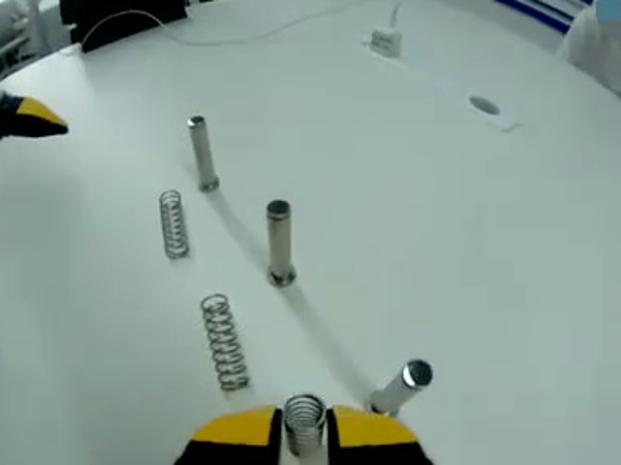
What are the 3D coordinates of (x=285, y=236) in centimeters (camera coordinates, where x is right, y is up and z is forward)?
(-1.2, -0.2, 17.5)

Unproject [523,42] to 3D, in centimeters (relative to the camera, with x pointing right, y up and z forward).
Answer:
(53.0, 47.8, 66.9)

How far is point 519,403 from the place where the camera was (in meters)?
0.157

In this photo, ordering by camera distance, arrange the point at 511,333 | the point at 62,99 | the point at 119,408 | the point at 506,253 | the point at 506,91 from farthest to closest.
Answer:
the point at 506,91
the point at 62,99
the point at 506,253
the point at 511,333
the point at 119,408

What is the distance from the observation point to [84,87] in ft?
1.291

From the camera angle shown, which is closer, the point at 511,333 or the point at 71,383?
the point at 71,383

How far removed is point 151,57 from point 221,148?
29.5 cm

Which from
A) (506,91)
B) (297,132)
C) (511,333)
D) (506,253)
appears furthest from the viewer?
(506,91)

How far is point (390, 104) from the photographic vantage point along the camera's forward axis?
0.354 meters

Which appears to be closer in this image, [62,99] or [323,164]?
[323,164]

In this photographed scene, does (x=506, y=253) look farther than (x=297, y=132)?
No

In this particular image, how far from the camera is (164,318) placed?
0.186m

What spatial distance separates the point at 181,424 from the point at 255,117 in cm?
27.0

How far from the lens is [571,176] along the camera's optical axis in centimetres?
30.2

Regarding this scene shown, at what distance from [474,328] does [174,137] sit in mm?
289

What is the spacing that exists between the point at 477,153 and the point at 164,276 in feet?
0.956

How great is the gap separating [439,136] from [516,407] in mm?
253

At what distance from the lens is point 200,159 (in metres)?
0.235

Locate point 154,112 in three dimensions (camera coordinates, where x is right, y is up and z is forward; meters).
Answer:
(-0.164, 0.128, 0.332)

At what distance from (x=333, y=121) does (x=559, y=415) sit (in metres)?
0.303

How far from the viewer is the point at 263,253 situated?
8.65 inches

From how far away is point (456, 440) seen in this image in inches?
5.74

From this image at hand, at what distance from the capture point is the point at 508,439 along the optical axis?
5.66 inches
